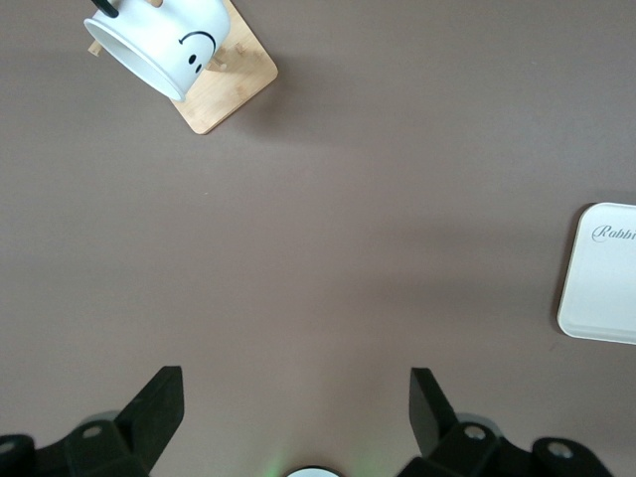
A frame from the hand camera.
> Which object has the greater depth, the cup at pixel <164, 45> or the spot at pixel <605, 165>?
the spot at pixel <605, 165>
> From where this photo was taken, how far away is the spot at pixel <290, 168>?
approximately 60.8 cm
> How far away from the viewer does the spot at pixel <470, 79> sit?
approximately 57.2 cm
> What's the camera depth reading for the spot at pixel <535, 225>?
approximately 60.5 cm
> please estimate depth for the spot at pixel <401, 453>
approximately 68.6 cm
